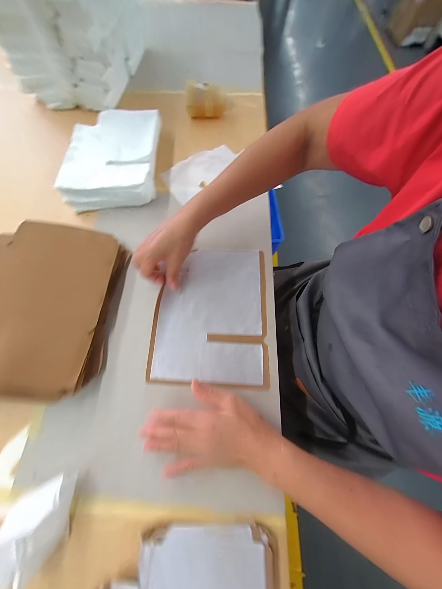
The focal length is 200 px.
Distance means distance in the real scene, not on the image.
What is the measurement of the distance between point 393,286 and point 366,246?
0.055m

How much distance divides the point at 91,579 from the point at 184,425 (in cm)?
20.8

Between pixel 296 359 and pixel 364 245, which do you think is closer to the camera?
pixel 364 245

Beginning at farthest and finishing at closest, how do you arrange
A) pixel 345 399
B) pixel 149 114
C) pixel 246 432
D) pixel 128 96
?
pixel 128 96 → pixel 149 114 → pixel 345 399 → pixel 246 432

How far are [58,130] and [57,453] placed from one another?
2.449 ft

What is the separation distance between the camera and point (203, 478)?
285mm

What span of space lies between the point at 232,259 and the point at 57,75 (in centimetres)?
61.3

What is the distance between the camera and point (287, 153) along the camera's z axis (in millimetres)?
297

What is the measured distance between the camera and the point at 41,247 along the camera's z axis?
313 millimetres

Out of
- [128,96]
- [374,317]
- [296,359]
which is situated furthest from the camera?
[128,96]

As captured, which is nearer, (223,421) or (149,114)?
(223,421)

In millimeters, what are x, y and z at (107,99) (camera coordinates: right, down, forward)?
(-300, -518, 522)

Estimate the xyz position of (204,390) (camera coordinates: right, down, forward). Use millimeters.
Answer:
(-23, 133, 271)

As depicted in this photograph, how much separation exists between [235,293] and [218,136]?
497mm

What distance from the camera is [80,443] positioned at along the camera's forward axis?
0.931 ft

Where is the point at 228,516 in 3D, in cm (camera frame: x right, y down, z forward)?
(1.0, 28.6, 25.3)

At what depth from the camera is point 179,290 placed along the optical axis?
0.355 m

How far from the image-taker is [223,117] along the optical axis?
52.0cm

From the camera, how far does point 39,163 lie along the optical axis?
54.7 cm

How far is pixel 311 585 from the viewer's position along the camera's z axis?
4.406 ft

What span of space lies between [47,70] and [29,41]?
0.047m

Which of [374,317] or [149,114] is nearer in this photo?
[374,317]

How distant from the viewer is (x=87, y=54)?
1.434 ft
